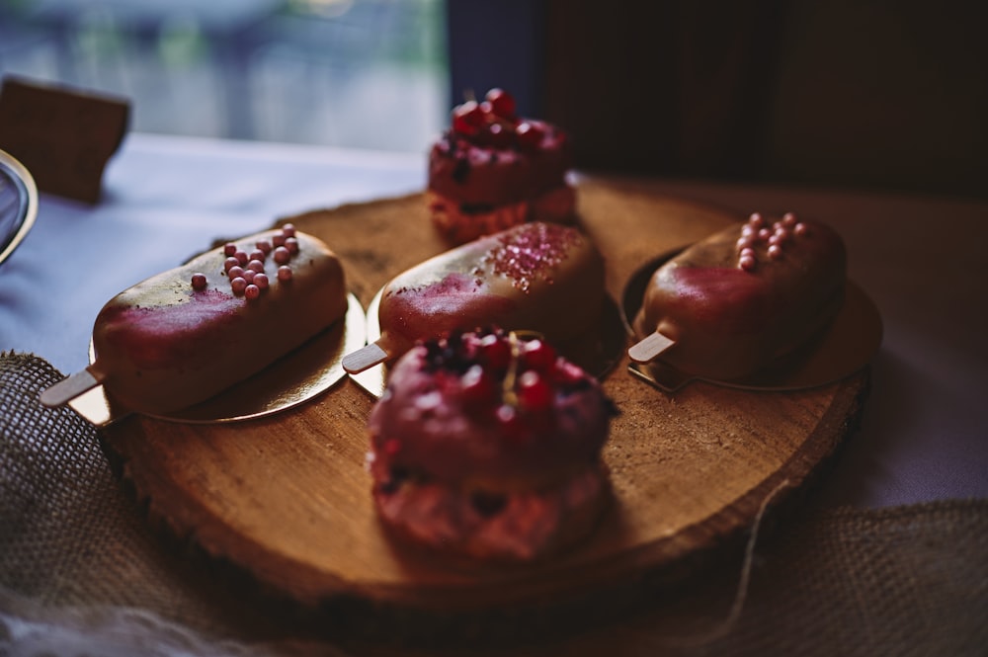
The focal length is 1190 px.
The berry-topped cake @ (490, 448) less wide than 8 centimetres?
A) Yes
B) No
A
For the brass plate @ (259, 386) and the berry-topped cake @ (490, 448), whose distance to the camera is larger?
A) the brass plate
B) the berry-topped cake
A
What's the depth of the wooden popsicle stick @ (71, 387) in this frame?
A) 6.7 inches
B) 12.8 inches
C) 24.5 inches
B
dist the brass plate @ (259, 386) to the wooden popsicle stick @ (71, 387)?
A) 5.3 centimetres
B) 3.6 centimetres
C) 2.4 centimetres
A
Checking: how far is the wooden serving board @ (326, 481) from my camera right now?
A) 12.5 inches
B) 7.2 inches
A
